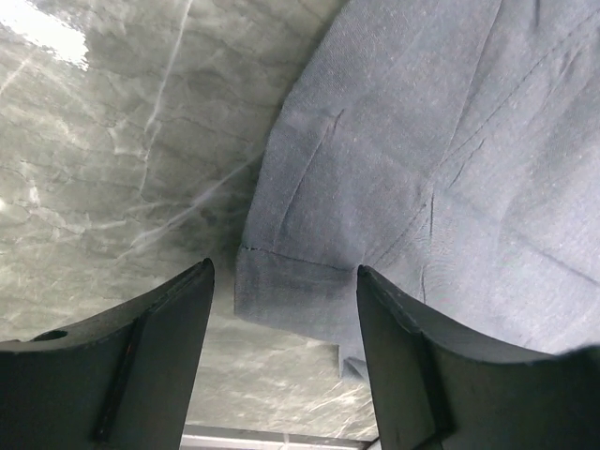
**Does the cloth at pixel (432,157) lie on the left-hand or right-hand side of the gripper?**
I'd say right.

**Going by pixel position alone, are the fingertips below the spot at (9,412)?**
No.

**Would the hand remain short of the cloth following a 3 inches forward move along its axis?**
No.

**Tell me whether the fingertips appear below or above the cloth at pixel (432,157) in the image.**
The fingertips appear below the cloth at pixel (432,157) in the image.

